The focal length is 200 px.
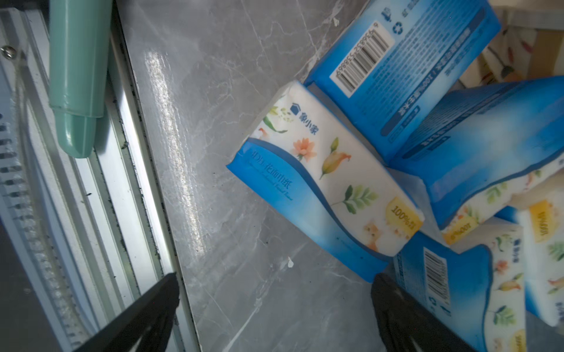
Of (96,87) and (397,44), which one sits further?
(96,87)

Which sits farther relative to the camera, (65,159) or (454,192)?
(65,159)

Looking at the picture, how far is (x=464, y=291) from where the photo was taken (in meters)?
0.161

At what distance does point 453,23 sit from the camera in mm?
138

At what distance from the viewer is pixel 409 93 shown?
141mm

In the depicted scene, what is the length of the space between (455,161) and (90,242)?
12.87 inches

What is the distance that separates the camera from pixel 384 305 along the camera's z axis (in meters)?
0.086

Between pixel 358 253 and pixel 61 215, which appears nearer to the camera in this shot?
pixel 358 253

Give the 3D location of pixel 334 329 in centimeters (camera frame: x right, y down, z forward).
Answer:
(7.7, 19.4, 26.2)

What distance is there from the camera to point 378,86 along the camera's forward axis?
5.38 inches

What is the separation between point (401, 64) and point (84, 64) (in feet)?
0.768

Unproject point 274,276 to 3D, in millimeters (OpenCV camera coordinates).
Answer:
(-3, 115, 236)

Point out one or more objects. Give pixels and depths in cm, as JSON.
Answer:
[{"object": "desk", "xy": [229, 91], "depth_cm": 19.2}]

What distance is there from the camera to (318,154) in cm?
12.2

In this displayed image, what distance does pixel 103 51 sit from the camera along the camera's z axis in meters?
0.158

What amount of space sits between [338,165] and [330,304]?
0.211 meters

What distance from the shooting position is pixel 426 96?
5.67 inches

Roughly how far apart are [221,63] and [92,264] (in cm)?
23.1
